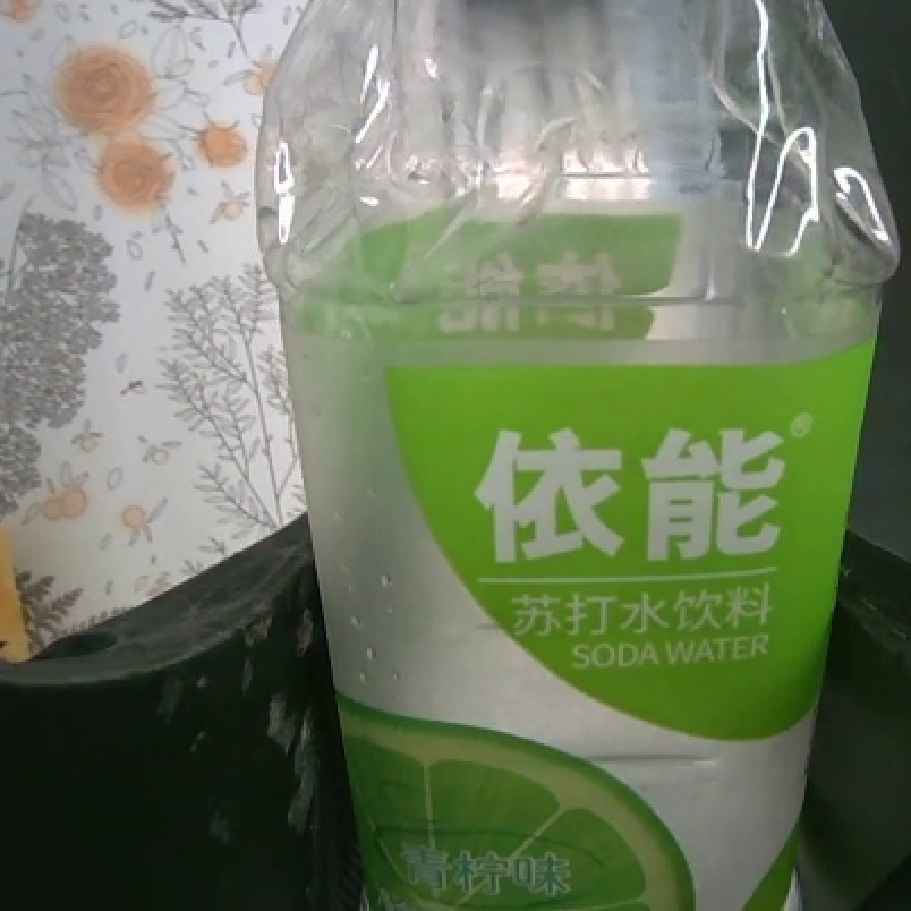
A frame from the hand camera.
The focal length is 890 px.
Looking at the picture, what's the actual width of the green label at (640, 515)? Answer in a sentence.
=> That'd be about 37 millimeters.
